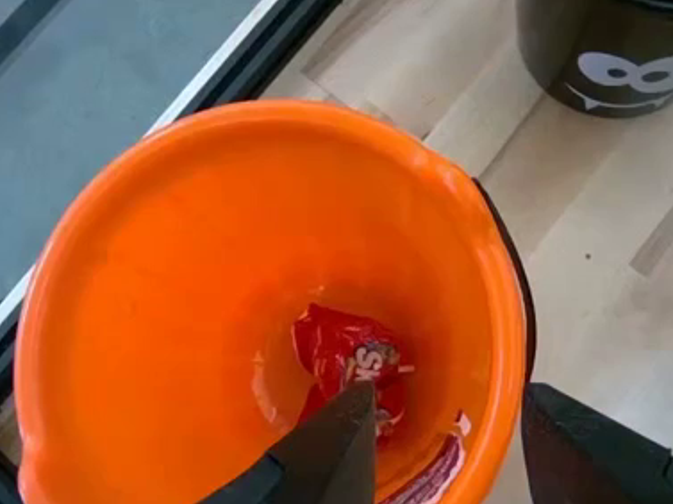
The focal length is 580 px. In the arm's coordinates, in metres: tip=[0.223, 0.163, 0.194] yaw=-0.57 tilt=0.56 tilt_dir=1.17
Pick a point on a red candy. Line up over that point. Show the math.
Red candy: at (347, 345)
Going straight down, the gripper lands at: (457, 416)
Error right in the image ≈ -0.054 m
Error up in the image ≈ 0.036 m
Image right, in the arm's axes = (cos(yaw), sin(yaw)) = (cos(-0.57), sin(-0.57)) = (0.842, -0.540)
Image up, in the arm's axes = (-sin(yaw), cos(yaw)) = (0.540, 0.842)
Move = error right × image right + error up × image up = -0.054 × (0.842, -0.540) + 0.036 × (0.540, 0.842) = (-0.026, 0.059) m
Target = tip + move = (0.223, 0.163) + (-0.026, 0.059) = (0.197, 0.222) m
Distance to move = √((-0.026)² + 0.059²) = 0.064 m
Lined up before moving (within 0.02 m)? 0.064 ≥ 0.02, so no
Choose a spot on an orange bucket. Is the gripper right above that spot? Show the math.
Orange bucket: at (279, 208)
Going straight down, the gripper lands at: (457, 416)
Error right in the image ≈ -0.074 m
Error up in the image ≈ 0.088 m
Image right, in the arm's axes = (cos(yaw), sin(yaw)) = (cos(-0.57), sin(-0.57)) = (0.842, -0.540)
Image up, in the arm's axes = (-sin(yaw), cos(yaw)) = (0.540, 0.842)
Move = error right × image right + error up × image up = -0.074 × (0.842, -0.540) + 0.088 × (0.540, 0.842) = (-0.015, 0.114) m
Target = tip + move = (0.223, 0.163) + (-0.015, 0.114) = (0.208, 0.277) m
Distance to move = √((-0.015)² + 0.114²) = 0.115 m
Lined up (within 0.02 m)? 0.115 ≥ 0.02, so no
